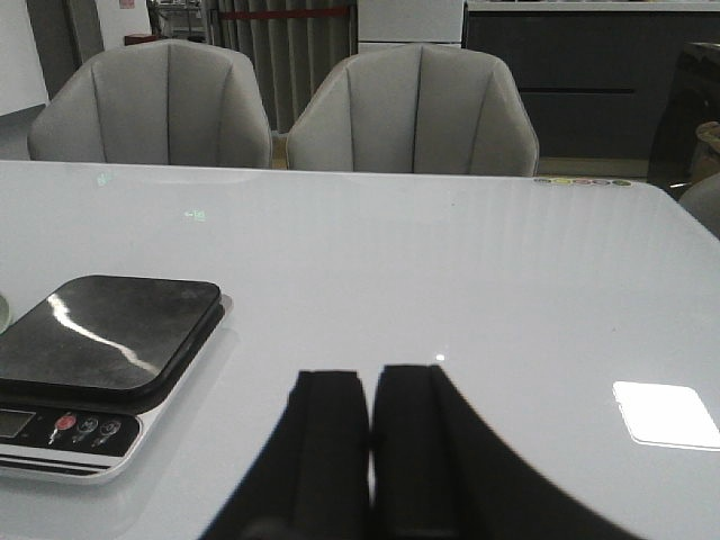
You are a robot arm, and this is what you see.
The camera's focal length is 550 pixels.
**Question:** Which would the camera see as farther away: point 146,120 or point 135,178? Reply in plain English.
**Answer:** Point 146,120, by depth.

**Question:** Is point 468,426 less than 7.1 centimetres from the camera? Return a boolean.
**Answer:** False

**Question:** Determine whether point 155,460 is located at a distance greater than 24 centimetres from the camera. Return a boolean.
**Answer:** True

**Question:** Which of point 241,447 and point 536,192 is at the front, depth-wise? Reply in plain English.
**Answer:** Point 241,447 is in front.

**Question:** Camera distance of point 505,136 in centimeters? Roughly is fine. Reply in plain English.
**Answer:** About 103 centimetres.

